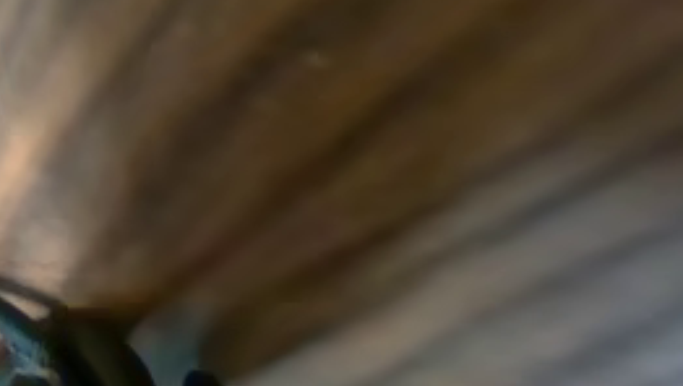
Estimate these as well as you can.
**Does point 540,376 sit beyond the 5 cm mark from the camera? Answer yes or no.**
yes

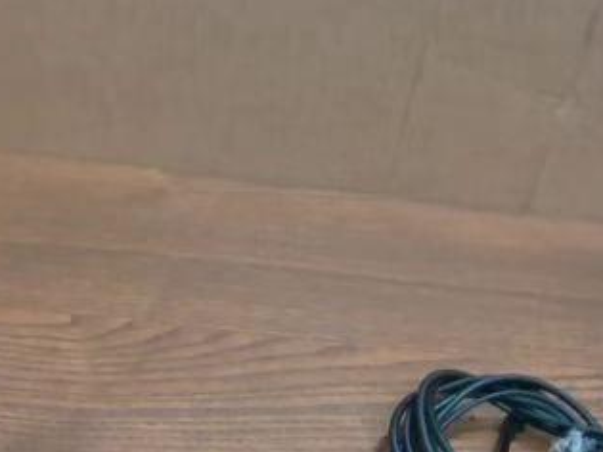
**Does point 39,94 sit beyond the 120 cm mark from the camera? Answer yes or no.**
no

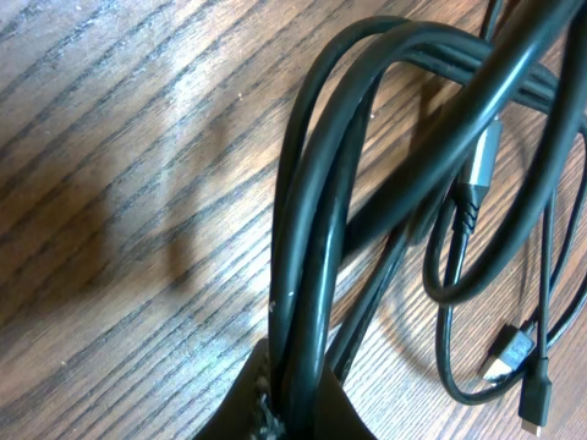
**Does point 130,421 sit beyond the 20 cm mark from the camera? Answer yes or no.**
no

